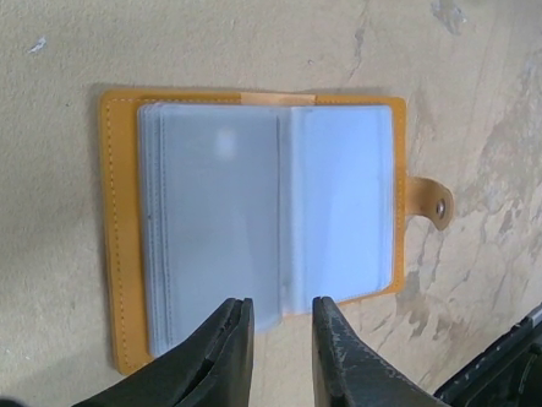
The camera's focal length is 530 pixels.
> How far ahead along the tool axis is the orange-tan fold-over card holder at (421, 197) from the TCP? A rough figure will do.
12 cm
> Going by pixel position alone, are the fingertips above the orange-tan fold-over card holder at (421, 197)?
no
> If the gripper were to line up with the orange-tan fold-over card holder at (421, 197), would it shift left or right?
right
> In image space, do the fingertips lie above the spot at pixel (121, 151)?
no
